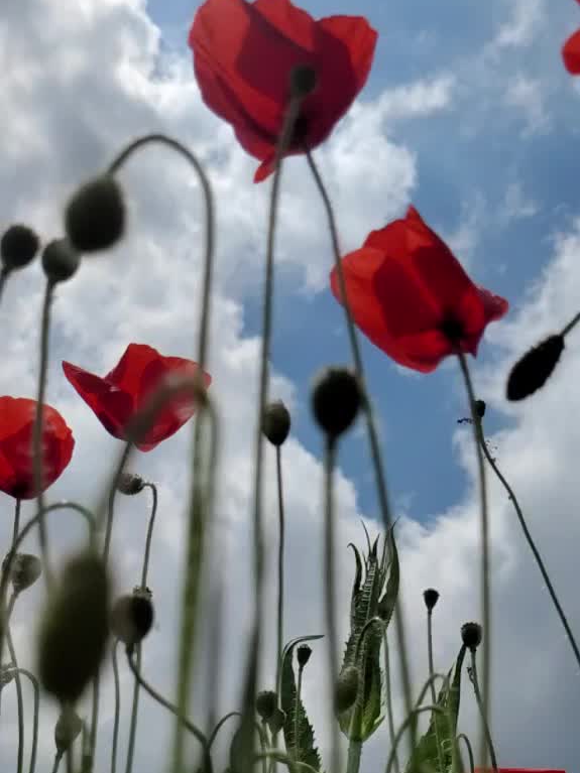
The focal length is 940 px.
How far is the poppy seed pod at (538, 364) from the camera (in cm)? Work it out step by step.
Edges: (564, 339), (506, 398)
Physical size ≈ 2.7 cm
Apparent size = √((564 − 506)² + (398 − 339)²) = 83 px
Distance from the camera = focal length × physical size / apparent size = 940 × 2.7 / 83 = 30.6 cm
